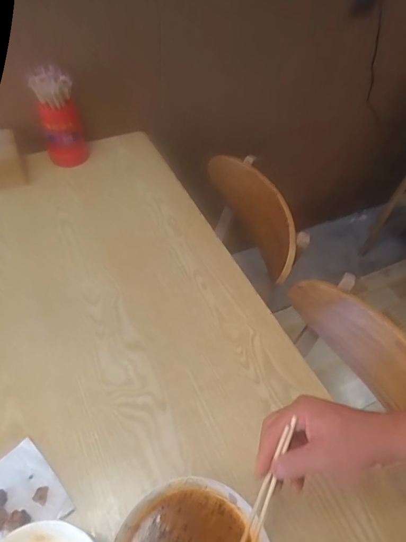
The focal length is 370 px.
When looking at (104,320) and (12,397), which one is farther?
(104,320)

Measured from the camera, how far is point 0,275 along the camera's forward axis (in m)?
0.733

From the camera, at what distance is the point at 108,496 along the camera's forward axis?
51.7 cm

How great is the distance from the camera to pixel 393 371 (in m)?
0.740

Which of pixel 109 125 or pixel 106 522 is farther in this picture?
pixel 109 125

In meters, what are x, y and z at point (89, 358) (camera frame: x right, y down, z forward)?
(-0.195, 0.149, 0.630)

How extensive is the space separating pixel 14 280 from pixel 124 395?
0.332m

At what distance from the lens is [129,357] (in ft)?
2.095

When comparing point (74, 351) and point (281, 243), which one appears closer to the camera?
point (74, 351)

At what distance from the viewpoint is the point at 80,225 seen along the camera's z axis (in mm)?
813

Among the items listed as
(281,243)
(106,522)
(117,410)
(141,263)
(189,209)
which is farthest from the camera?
(281,243)

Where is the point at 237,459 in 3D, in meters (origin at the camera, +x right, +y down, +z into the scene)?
(0.051, 0.280, 0.549)

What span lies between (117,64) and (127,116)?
0.190 metres

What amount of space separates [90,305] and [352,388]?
1006 millimetres

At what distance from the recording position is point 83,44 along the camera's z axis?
99.4 centimetres

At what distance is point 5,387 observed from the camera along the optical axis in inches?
23.65

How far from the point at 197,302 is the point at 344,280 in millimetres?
310

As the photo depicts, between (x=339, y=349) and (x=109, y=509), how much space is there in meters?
0.559

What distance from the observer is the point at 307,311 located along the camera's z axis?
2.722 feet

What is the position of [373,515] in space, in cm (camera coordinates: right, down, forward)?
(23.8, 34.1, 51.3)

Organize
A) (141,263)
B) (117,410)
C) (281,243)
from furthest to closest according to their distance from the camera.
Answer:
(281,243)
(141,263)
(117,410)

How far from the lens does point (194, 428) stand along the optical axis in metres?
0.575

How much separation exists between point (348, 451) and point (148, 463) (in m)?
0.312
